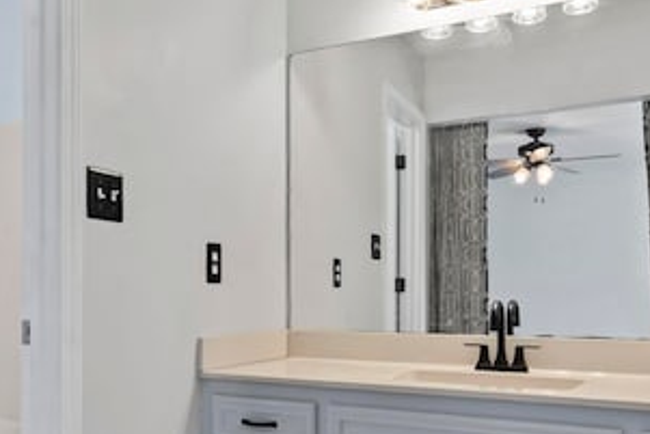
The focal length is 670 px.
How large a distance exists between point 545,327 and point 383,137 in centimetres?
87

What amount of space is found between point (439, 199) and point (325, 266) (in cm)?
48

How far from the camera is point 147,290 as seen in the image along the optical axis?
1790mm

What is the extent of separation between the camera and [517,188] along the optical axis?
7.39 ft

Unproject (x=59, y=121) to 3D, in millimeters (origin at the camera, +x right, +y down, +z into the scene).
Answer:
(-618, -215, 1556)

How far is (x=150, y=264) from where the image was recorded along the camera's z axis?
1.81m

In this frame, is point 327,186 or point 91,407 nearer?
point 91,407

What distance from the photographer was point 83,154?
63.4 inches

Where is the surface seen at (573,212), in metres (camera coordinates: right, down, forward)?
(0.78, 0.00, 2.17)

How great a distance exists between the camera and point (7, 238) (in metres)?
3.22

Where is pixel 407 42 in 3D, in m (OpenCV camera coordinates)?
(0.28, -0.59, 2.42)

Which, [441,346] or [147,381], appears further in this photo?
[441,346]

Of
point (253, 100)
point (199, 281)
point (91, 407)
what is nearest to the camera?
point (91, 407)

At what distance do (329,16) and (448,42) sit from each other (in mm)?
468

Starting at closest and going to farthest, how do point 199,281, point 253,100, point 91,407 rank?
point 91,407
point 199,281
point 253,100

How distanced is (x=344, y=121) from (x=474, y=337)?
91 cm

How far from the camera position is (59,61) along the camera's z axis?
5.17 feet

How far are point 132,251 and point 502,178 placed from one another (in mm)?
1233

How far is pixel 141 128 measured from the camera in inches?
71.8

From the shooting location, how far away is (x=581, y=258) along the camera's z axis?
2127mm

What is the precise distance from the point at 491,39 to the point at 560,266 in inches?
30.5

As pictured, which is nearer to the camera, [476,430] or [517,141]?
[476,430]

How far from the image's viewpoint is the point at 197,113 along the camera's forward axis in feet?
6.79
